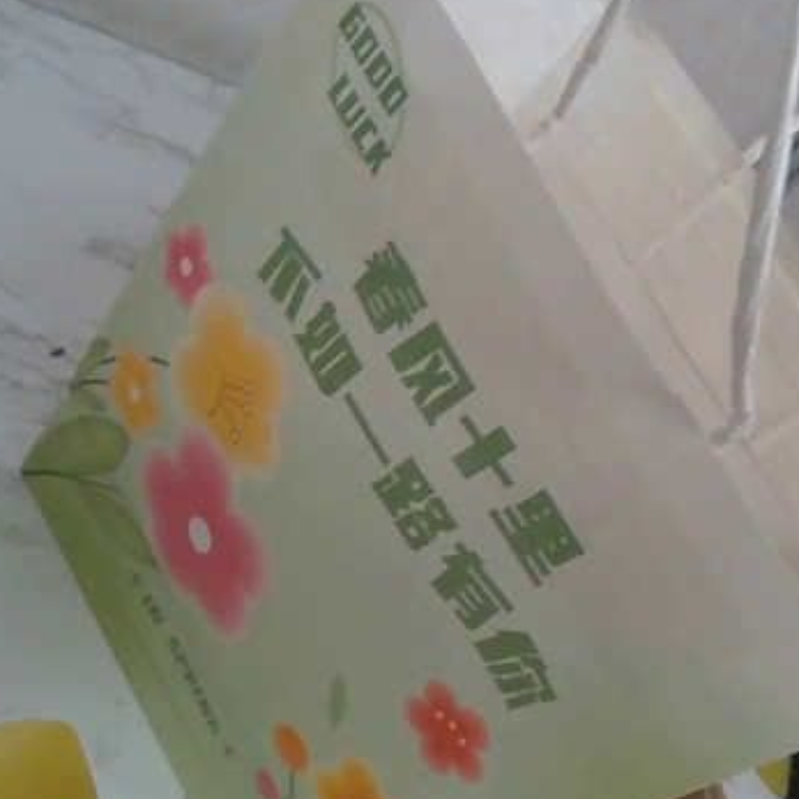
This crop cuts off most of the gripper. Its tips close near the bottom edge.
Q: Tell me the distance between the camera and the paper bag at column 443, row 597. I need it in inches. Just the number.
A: 8.9
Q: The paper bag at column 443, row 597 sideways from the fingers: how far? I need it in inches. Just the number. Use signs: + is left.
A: +1.0
